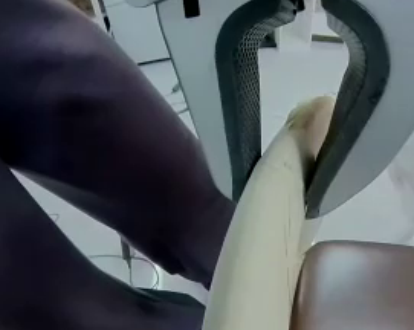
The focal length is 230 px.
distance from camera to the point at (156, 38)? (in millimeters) approx. 2433 mm
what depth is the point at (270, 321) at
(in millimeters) approx. 70 mm
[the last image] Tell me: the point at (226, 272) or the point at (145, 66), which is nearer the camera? the point at (226, 272)
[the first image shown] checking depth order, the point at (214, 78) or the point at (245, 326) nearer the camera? the point at (245, 326)
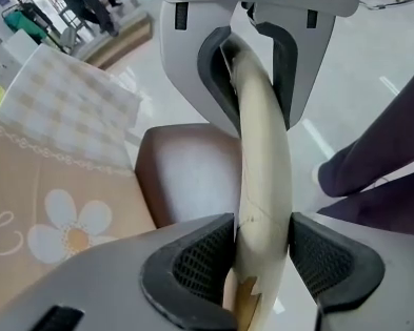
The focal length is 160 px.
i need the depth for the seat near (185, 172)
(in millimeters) approx. 425 mm
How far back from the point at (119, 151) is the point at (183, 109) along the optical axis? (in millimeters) approx. 549 mm
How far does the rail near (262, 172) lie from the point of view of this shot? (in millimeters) approx. 89 mm
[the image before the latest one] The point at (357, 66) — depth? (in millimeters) approx. 86 mm
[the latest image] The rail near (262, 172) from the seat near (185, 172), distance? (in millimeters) approx. 348 mm
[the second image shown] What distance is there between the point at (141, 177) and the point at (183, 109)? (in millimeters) approx. 746 mm
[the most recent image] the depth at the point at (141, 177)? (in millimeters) approx. 467 mm
